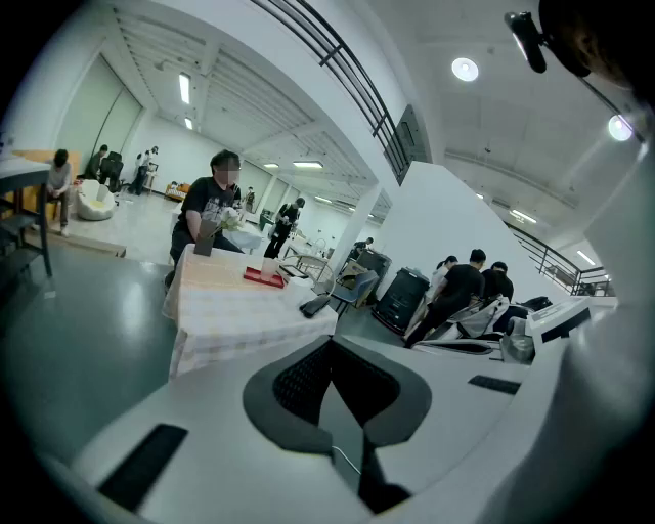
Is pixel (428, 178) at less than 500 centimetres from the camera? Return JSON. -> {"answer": true}
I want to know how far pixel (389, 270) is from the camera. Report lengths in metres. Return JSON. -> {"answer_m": 3.07}
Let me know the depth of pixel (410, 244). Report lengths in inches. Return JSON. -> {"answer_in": 116}
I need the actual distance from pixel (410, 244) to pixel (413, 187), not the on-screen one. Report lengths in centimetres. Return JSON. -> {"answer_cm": 138}
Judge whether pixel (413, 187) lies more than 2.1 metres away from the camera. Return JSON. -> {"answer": true}
